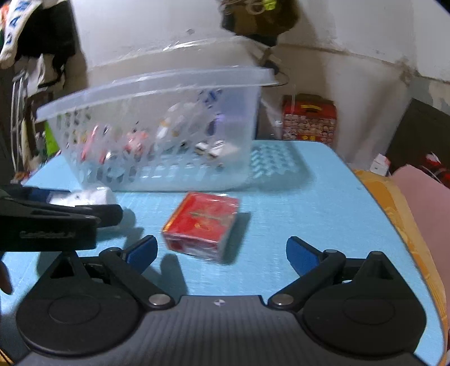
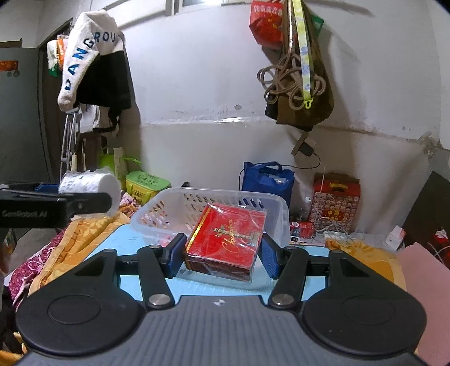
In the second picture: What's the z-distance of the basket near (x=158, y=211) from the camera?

In camera coordinates, the basket near (x=158, y=211) has a depth of 445 mm.

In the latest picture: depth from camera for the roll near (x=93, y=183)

From the lens, the roll near (x=93, y=183) is about 163 mm away.

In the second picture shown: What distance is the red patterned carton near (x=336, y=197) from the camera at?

The camera is separated from the red patterned carton near (x=336, y=197) by 957 mm.

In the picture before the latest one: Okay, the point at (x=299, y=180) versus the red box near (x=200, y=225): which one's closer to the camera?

Between the point at (x=299, y=180) and the red box near (x=200, y=225), the lens is nearest to the red box near (x=200, y=225).

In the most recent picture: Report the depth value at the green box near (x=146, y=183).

The green box near (x=146, y=183) has a depth from the camera of 1187 mm.

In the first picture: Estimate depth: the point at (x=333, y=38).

The distance between the lens and the point at (x=333, y=38) is 668 mm.

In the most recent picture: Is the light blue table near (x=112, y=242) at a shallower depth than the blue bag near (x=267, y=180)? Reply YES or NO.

YES

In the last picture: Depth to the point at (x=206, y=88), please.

The distance between the lens and the point at (x=206, y=88) is 1010 mm.

